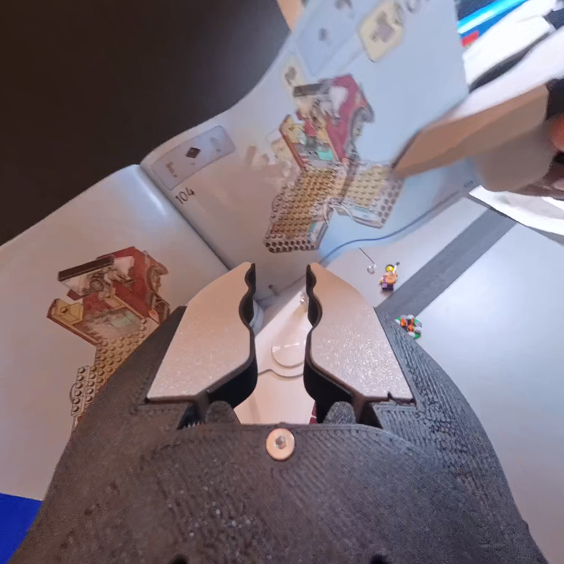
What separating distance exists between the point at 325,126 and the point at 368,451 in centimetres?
15.4

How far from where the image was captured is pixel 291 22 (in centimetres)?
19.0

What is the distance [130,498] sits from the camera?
42mm

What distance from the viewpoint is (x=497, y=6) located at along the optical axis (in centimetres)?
30.1

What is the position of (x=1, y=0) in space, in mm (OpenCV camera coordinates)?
(-134, -134, 113)

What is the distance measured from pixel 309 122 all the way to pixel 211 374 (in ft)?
0.48

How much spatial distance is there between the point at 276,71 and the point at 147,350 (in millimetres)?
157

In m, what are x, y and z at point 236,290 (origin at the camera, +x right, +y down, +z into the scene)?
(-0.020, 0.004, 0.102)

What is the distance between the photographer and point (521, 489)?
0.606ft

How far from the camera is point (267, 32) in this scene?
18.2 centimetres

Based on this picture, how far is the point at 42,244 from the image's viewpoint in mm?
125

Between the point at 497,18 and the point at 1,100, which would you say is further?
the point at 497,18

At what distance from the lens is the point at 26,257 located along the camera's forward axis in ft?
0.40

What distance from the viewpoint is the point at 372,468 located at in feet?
0.15

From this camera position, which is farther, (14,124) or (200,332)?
(14,124)

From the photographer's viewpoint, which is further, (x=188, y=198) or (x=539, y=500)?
(x=539, y=500)

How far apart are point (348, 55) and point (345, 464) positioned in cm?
16.2
